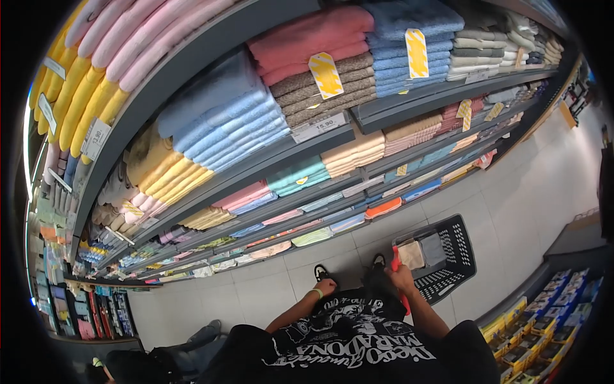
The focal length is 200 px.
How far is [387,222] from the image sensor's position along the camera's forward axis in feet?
4.57

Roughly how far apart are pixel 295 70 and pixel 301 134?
0.388ft

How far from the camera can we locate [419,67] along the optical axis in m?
0.23

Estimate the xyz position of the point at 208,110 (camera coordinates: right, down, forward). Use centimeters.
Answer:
(-16.8, -13.1, 25.9)

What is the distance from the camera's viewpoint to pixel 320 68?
10.55 inches

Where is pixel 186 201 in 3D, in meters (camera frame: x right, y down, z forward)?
(-0.326, 0.021, 0.426)

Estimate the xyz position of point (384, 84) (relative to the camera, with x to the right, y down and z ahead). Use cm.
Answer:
(13.5, -20.8, 32.0)

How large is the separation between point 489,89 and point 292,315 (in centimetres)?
87.4

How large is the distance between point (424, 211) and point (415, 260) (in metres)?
0.43

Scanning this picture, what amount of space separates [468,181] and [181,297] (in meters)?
3.08

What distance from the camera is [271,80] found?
276 mm

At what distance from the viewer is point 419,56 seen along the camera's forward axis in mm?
220

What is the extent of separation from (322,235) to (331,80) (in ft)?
3.63

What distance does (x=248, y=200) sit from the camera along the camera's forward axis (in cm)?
59.5

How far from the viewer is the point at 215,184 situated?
410 mm

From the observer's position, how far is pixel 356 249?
1.40 meters

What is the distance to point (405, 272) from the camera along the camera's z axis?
1.855ft
